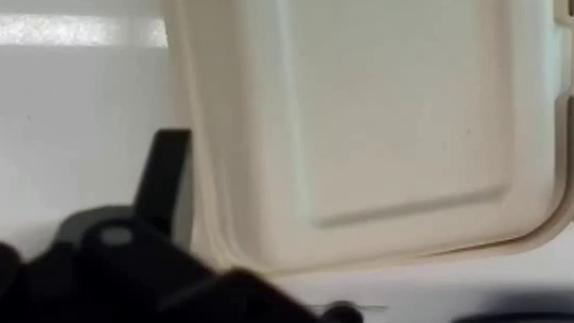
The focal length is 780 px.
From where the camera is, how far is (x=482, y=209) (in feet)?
1.00

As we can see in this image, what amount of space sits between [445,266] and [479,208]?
8.8 cm

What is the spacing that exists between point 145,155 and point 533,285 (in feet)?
0.66

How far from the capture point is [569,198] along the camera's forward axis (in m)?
0.31

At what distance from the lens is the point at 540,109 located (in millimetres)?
290

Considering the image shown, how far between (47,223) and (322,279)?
0.13 metres

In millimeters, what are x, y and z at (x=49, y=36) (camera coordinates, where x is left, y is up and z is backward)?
(101, 53, -323)

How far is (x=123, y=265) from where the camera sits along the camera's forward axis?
0.11 m

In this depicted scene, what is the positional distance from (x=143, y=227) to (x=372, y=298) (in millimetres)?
286

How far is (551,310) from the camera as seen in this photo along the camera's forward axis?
0.40 metres

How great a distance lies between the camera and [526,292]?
1.303 feet

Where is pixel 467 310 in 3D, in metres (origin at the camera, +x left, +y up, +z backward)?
(-0.089, -0.073, -0.399)

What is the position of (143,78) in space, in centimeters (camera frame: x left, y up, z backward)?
(6.2, 3.6, -33.4)

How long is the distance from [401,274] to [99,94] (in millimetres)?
169

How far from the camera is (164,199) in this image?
0.13m

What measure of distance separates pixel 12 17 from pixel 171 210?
0.22m

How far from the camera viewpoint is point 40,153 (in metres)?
0.34

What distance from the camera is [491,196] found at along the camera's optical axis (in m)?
0.30
